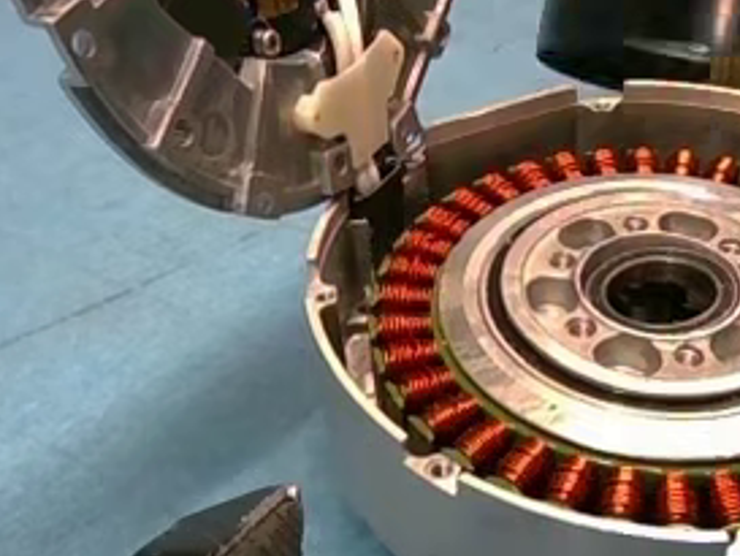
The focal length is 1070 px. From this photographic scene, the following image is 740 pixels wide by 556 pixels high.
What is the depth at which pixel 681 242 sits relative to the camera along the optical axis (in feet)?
0.50

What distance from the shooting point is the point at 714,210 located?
15.7 cm

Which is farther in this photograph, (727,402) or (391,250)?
(391,250)

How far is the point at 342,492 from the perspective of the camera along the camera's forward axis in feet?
0.51

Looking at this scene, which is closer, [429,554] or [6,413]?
[429,554]

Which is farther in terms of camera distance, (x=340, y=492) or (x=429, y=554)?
(x=340, y=492)

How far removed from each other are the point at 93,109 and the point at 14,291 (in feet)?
0.30

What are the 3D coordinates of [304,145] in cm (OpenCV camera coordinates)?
(-0.9, -1.8, 15.0)

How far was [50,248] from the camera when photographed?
21.2 cm

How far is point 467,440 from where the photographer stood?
0.418 feet

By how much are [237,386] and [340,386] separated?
50 mm

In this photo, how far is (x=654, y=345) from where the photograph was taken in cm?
13.5

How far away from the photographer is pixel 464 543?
119 millimetres

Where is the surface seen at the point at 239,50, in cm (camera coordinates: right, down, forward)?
(-1.6, -2.9, 14.0)

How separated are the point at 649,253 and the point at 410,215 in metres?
0.04

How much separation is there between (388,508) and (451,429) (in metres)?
0.01

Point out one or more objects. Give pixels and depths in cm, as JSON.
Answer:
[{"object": "cup", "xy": [668, 294], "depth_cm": 15.1}]

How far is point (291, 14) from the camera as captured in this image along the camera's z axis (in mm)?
148
